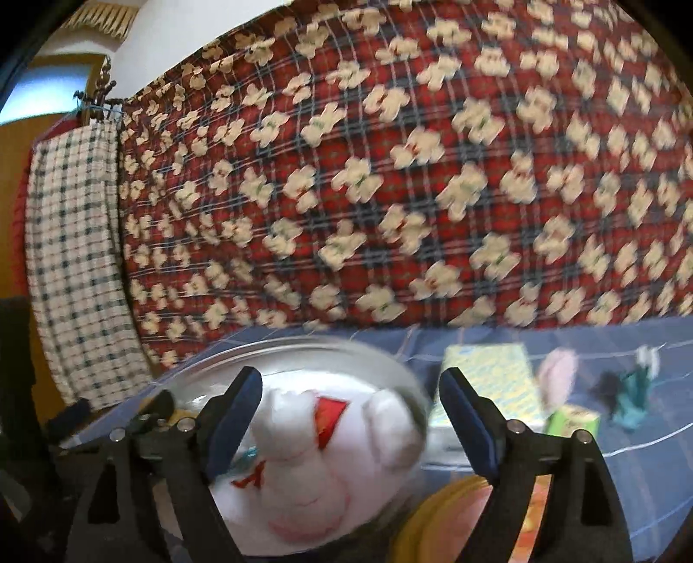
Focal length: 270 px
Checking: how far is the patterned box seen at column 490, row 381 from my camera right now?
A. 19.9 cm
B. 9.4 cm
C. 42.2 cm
A
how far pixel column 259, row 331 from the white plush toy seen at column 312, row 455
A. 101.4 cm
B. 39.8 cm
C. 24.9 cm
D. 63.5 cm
B
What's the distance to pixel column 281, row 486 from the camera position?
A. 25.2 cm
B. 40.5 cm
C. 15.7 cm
C
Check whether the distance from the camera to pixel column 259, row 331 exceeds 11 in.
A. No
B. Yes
B
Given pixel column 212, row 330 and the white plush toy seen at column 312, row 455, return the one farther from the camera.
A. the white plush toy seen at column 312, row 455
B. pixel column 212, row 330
B
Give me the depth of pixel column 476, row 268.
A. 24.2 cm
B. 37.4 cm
B
